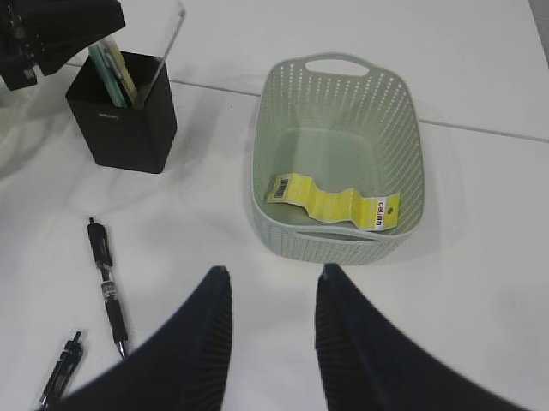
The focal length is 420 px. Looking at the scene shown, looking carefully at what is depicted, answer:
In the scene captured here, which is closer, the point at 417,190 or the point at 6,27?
the point at 6,27

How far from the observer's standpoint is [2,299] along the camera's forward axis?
0.382 metres

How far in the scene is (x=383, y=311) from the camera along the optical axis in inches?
15.54

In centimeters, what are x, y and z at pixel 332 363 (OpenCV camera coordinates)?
(1.3, 4.1, 9.8)

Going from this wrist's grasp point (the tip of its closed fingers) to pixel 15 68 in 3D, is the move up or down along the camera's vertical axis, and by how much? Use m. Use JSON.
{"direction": "up", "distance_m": 0.106}

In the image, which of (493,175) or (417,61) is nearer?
(493,175)

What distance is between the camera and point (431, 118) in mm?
539

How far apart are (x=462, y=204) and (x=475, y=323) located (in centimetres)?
13.3

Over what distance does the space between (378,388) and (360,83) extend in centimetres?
43.8

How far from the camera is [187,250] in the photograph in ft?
1.373

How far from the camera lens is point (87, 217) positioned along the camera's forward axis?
433 millimetres

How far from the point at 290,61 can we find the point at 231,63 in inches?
6.00

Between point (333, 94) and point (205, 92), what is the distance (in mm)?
169

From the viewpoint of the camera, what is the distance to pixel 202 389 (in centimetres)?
7.6

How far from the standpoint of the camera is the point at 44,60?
0.295 meters

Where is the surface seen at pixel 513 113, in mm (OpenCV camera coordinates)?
(307, -98, 551)

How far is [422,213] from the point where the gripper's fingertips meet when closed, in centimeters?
26.1

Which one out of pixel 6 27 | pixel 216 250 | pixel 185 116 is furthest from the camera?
pixel 185 116

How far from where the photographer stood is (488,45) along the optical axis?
2.057ft

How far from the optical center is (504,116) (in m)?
0.547

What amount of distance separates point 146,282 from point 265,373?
138 mm

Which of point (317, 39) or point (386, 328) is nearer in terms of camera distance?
point (386, 328)

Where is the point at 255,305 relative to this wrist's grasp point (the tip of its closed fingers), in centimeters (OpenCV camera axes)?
(-1.8, 8.3, 27.0)

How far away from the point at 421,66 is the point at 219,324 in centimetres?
58.1

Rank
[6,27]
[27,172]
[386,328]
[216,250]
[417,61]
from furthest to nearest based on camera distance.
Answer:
1. [417,61]
2. [27,172]
3. [216,250]
4. [6,27]
5. [386,328]

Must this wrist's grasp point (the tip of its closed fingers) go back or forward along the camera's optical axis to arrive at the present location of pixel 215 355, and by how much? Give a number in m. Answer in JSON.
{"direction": "back", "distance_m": 0.031}

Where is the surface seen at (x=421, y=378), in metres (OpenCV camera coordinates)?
(0.023, 0.030, 0.067)
